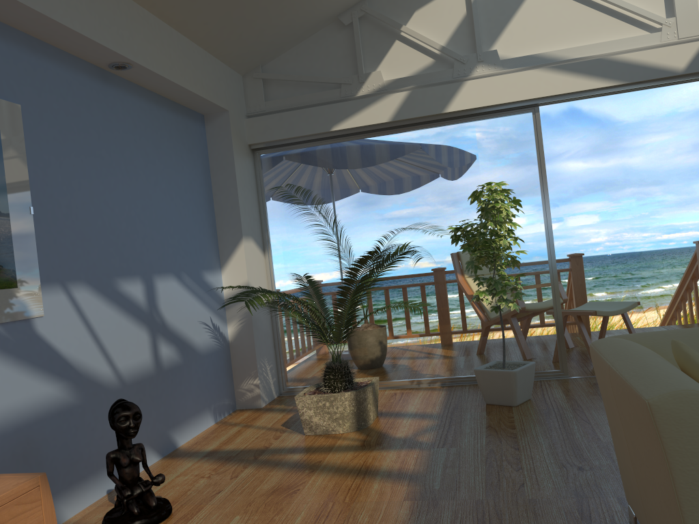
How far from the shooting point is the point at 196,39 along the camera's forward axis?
3978 millimetres

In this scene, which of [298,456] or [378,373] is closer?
[298,456]

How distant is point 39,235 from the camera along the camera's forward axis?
271cm

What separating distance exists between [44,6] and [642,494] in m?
2.90

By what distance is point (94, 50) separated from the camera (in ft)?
10.0

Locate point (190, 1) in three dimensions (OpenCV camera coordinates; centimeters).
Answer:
(-93, -153, 356)

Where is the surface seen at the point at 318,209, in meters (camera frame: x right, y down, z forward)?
(-0.24, -0.41, 4.75)

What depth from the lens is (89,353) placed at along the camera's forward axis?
295 centimetres

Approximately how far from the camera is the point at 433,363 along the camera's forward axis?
4584 mm

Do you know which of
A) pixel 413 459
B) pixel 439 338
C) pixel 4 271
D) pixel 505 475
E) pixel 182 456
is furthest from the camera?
pixel 439 338

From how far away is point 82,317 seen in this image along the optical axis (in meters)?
2.93

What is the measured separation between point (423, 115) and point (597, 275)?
23.7 feet

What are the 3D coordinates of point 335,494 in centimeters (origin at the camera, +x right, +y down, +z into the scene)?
(-6, 101, 264)

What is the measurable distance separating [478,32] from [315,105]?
1.31 meters

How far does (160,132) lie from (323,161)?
1342 mm

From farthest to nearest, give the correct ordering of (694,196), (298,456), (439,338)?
(694,196), (439,338), (298,456)

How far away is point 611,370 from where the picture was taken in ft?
5.59

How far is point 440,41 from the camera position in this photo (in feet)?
14.7

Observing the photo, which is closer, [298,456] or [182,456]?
[298,456]

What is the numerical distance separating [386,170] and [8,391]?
300 centimetres

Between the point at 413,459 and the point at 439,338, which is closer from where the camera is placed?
the point at 413,459

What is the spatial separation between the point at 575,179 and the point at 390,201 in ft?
22.8

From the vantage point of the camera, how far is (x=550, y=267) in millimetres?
4367
